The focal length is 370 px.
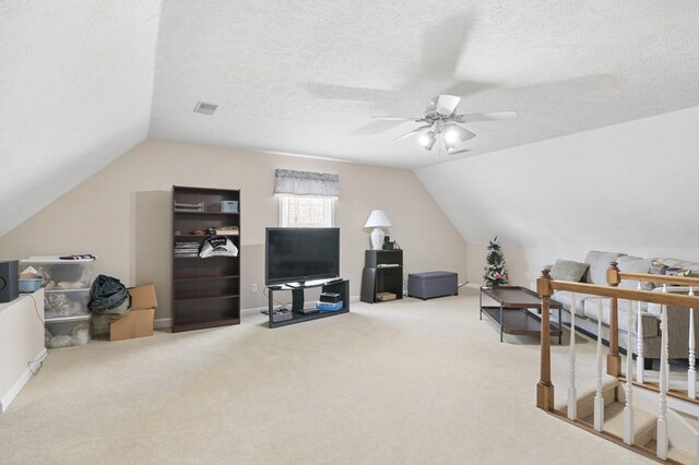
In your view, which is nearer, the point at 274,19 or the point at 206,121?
the point at 274,19

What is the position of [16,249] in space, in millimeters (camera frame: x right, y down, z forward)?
(-3630, 185, 4008)

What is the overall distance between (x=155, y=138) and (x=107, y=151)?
2.66ft

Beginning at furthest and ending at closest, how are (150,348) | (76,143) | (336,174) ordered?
(336,174) → (150,348) → (76,143)

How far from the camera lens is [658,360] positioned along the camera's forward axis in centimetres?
357

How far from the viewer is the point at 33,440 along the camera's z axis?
7.22 ft

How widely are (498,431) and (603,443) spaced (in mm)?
590

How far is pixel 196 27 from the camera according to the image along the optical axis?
2141 millimetres

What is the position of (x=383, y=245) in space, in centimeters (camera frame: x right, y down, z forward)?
(60, 22, 642)

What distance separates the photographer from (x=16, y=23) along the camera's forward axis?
131 cm

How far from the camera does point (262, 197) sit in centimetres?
546

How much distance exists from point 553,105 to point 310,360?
3317 millimetres

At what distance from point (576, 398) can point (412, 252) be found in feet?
15.4

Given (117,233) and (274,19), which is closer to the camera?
(274,19)

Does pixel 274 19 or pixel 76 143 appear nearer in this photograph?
pixel 274 19

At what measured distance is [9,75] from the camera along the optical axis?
5.05 feet

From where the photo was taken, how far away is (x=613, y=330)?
308 centimetres

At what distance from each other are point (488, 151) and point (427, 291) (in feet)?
8.39

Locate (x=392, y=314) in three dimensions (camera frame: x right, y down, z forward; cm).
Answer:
(63, 119, 532)

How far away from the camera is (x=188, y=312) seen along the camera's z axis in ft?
15.3

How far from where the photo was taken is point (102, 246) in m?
4.39

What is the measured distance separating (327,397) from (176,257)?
2.78 m

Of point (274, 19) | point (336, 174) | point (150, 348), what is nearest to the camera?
point (274, 19)
